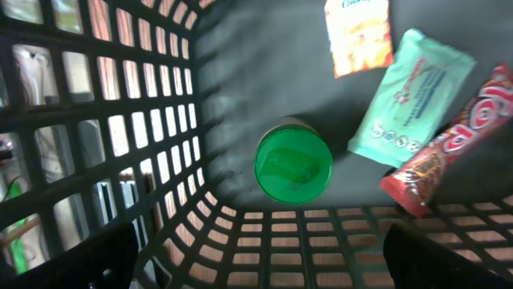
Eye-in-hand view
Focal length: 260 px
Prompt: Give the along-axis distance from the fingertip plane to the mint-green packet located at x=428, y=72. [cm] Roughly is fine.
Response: 19 centimetres ahead.

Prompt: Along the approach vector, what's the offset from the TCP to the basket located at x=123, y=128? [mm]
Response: Looks like 87 millimetres.

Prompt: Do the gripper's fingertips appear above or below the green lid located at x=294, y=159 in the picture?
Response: In the picture, the gripper's fingertips are below the green lid located at x=294, y=159.

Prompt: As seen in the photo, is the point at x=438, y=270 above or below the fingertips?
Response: The point at x=438, y=270 appears below the fingertips in the photo.

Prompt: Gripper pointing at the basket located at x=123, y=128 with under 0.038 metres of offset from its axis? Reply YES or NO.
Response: NO

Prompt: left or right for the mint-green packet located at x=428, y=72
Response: The answer is right.

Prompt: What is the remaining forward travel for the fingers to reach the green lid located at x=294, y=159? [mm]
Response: 113 millimetres ahead.

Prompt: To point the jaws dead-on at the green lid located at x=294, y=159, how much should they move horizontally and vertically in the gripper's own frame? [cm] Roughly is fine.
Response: You'd move 3 centimetres to the right and 3 centimetres down.

